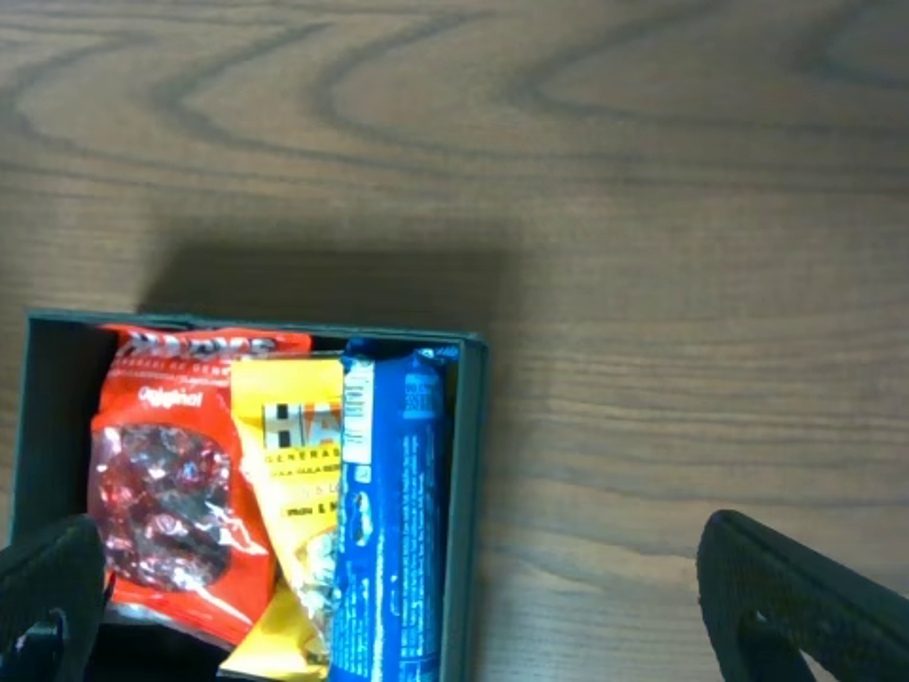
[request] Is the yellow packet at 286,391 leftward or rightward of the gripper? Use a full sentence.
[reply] To grasp the yellow packet at 286,391, the jaws have to slide left.
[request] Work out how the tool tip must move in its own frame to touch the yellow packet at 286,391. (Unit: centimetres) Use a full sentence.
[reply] In the end effector's own frame, reaching the yellow packet at 286,391 takes a move of 4.8 centimetres to the left, 6.6 centimetres down and 17.0 centimetres forward.
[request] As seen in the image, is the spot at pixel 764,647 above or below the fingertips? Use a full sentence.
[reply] In the image, the spot at pixel 764,647 is below the fingertips.
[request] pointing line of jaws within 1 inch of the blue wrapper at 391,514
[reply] No.
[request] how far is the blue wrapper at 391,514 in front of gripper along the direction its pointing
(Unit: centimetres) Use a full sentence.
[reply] The approach-axis offset between the TCP and the blue wrapper at 391,514 is 11.5 centimetres.
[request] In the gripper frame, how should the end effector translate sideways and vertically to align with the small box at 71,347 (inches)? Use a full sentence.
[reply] To line the gripper up with the small box at 71,347 in its own frame, it should move 6.0 inches to the left and 2.1 inches down.
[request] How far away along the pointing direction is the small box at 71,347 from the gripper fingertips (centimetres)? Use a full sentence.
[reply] Depth-wise, along the approach, the small box at 71,347 lies in front of the fingers by 18.9 centimetres.
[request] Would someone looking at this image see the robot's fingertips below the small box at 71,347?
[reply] Yes.
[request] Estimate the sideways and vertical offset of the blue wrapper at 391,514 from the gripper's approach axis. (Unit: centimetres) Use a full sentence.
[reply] The sideways and vertical offset from the gripper's axis to the blue wrapper at 391,514 is 0.1 centimetres to the left and 8.8 centimetres down.
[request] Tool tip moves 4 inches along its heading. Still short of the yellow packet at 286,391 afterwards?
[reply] Yes.
